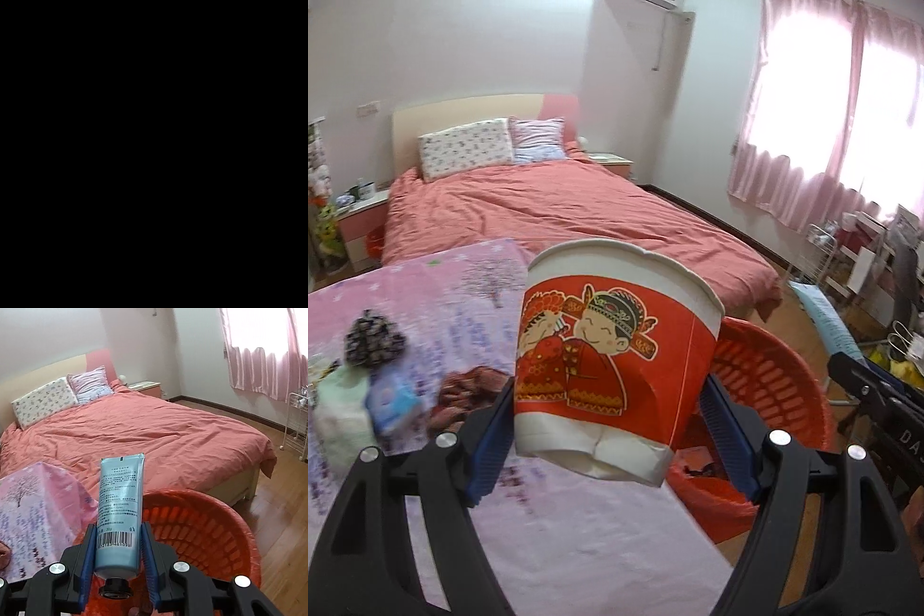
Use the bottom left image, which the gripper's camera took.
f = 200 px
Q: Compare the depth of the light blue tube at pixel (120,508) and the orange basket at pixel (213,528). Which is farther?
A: The orange basket
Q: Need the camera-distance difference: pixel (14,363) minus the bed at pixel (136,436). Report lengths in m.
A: 0.513 m
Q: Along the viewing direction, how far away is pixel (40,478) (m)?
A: 0.435 m
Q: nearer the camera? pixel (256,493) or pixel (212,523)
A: Pixel (212,523)
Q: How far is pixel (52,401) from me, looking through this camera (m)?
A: 1.861 m
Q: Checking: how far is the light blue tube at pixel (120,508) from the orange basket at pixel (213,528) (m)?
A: 0.264 m
